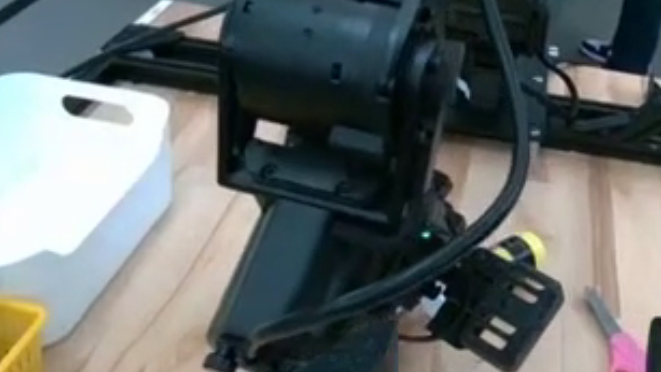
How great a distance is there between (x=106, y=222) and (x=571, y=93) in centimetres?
45.1

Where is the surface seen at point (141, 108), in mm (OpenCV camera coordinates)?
(-137, -57, 565)

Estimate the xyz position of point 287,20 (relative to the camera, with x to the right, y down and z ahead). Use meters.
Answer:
(-0.013, -0.056, 0.248)

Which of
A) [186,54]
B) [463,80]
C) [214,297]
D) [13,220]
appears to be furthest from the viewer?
[186,54]

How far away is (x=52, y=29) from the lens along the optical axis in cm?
275.3

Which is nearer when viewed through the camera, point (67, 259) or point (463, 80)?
point (67, 259)

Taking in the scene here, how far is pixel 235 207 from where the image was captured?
588mm

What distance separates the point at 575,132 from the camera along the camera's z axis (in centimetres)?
64.5

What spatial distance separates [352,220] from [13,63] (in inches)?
99.48

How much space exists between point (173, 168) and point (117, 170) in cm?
4.6

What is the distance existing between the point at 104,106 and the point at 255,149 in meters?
0.35

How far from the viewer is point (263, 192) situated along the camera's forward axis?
0.28m

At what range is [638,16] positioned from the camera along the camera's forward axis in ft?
6.92

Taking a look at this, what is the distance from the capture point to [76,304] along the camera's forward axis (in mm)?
480

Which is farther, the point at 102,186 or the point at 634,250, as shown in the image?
the point at 102,186

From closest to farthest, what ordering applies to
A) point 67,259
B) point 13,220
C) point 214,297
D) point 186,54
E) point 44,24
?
point 67,259 → point 214,297 → point 13,220 → point 186,54 → point 44,24

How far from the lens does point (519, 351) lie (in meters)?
0.34

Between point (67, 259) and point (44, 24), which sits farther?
point (44, 24)

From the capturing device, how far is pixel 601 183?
61.1cm

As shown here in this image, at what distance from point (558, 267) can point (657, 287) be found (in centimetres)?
7.9

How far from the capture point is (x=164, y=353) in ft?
1.54

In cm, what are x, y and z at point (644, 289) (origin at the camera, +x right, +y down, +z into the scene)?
(24.2, 7.9, 50.2)

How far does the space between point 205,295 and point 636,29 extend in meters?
2.03
